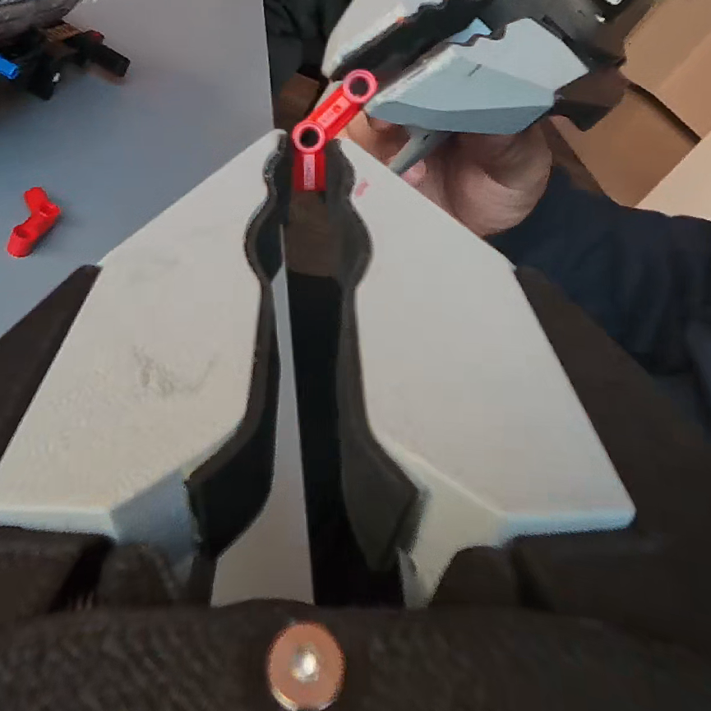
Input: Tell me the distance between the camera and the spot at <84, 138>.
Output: 261mm
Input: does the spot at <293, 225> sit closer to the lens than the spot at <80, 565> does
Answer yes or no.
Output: no
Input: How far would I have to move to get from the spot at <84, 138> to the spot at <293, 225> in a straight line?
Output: 101mm
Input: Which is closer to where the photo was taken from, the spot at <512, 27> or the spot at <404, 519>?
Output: the spot at <404, 519>
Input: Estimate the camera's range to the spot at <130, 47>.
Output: 333mm
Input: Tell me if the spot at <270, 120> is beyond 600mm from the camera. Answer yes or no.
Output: no
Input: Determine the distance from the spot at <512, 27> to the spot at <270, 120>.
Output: 214mm
